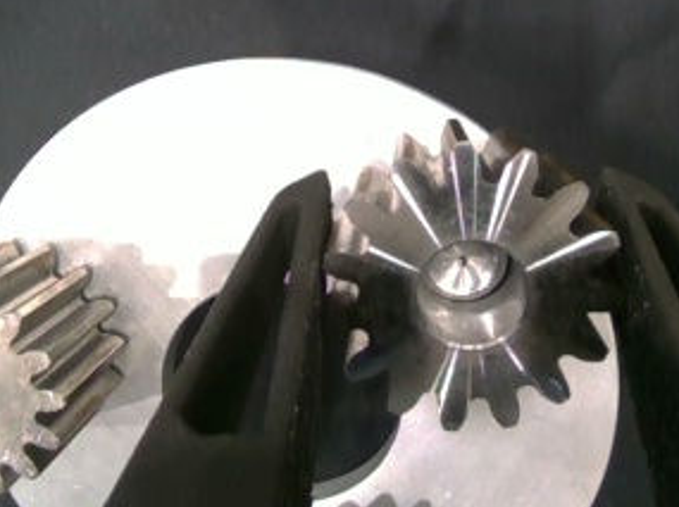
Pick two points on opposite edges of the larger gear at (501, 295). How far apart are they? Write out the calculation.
Real span ~ 3.7 cm
Edge pixels: (336, 233), (595, 330)
Apparent span = sqrt((595 - 336)**2 + (330 - 233)**2) = 277 px
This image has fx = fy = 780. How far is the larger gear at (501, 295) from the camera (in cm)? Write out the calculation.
Depth = focal length * real span / apparent span = 780 * 3.7 / 277 = 10.4 cm
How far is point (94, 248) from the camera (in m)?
0.151
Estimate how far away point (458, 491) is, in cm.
16.2
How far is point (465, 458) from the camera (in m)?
0.160
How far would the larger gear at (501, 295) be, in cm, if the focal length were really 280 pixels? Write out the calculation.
Depth = focal length * real span / apparent span = 280 * 3.7 / 277 = 3.7 cm
